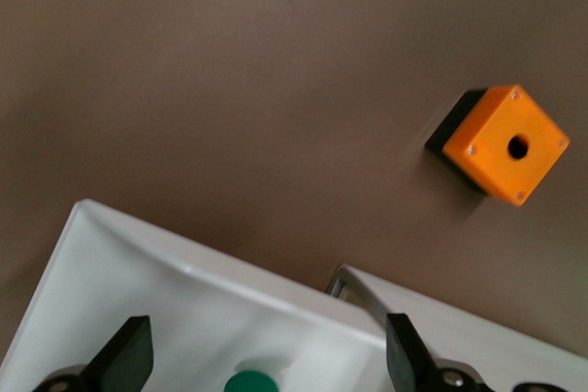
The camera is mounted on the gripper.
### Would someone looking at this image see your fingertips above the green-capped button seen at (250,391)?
yes

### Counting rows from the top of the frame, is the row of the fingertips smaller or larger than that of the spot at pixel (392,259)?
larger

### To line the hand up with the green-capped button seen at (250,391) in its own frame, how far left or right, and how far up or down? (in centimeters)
2.0 to the left, then 10.7 down

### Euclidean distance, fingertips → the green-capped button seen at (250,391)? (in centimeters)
15.4

